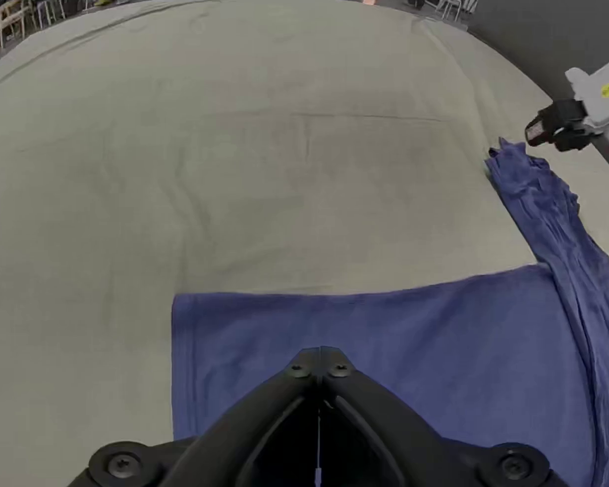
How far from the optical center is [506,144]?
0.350m

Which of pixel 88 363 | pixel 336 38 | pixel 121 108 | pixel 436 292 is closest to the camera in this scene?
pixel 88 363

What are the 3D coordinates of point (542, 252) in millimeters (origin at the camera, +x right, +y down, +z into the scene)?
(281, 15, 256)

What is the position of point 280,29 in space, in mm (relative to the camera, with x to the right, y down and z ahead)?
(-57, -463, 495)

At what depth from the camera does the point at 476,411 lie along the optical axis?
0.558 ft

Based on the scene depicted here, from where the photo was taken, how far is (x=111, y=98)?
312 millimetres

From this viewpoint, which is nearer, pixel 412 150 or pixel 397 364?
pixel 397 364

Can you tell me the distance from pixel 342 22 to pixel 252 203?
0.656 meters

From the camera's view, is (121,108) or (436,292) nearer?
(436,292)

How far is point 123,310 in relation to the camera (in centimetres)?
18.4

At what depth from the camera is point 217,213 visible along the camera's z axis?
238mm

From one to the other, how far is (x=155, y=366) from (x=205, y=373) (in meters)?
0.037

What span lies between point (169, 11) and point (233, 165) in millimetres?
713

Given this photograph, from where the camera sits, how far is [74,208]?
0.219 meters

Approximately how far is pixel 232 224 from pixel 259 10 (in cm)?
70.3

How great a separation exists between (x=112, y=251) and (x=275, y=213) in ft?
0.485

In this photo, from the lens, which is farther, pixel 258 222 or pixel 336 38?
pixel 336 38

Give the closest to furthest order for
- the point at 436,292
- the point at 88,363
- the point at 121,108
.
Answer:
the point at 88,363
the point at 436,292
the point at 121,108

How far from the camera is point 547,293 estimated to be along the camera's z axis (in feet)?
0.754

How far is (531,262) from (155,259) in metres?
0.382

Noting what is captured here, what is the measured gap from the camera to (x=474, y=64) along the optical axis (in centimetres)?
58.4

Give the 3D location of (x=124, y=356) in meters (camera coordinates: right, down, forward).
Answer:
(-0.130, 0.083, 0.168)

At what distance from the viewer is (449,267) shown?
0.783 ft
